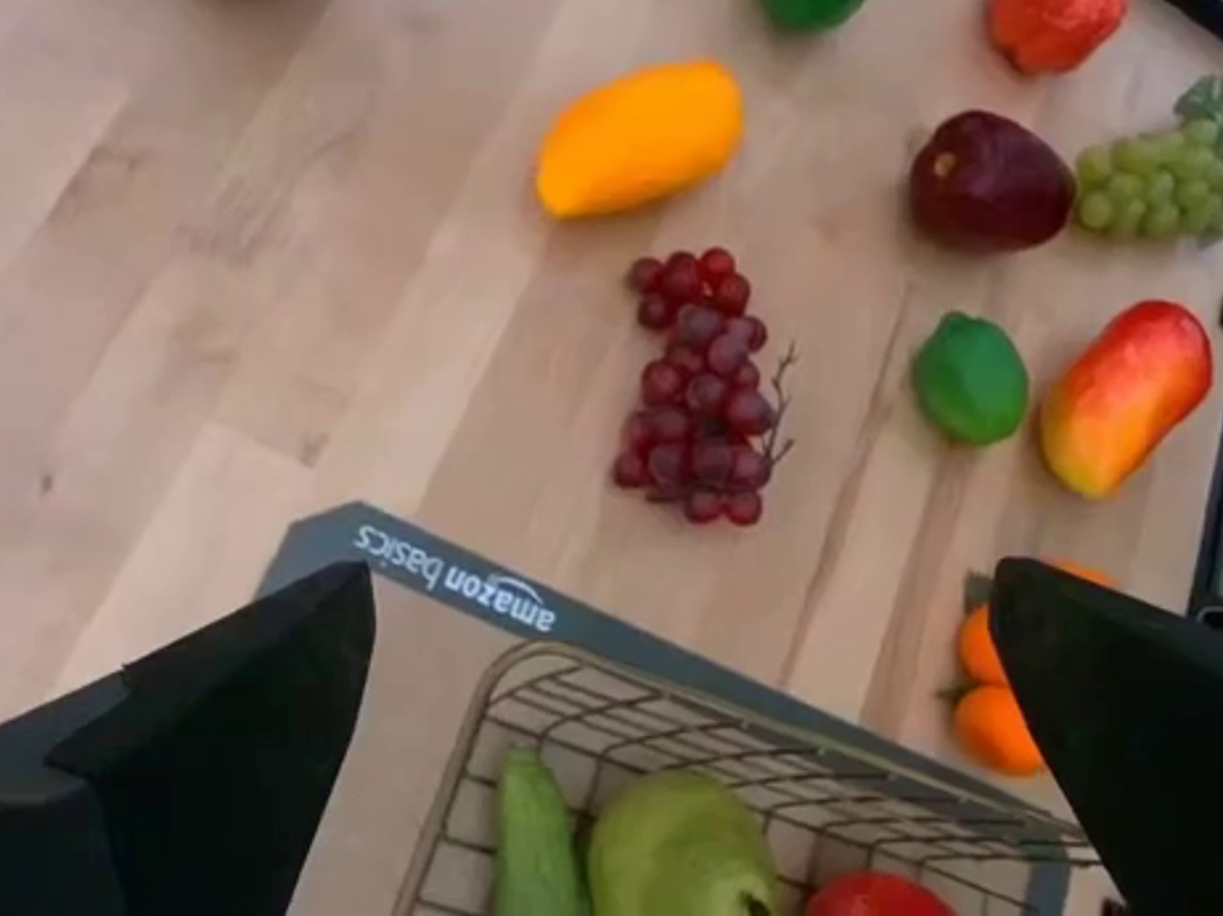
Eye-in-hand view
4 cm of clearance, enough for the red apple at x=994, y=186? no
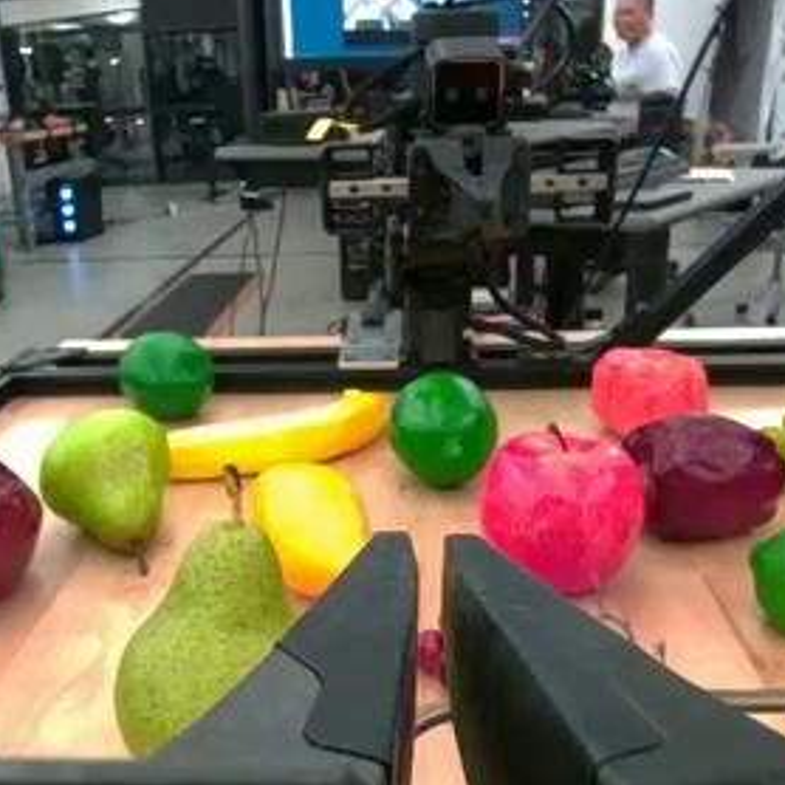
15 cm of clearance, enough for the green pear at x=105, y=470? yes
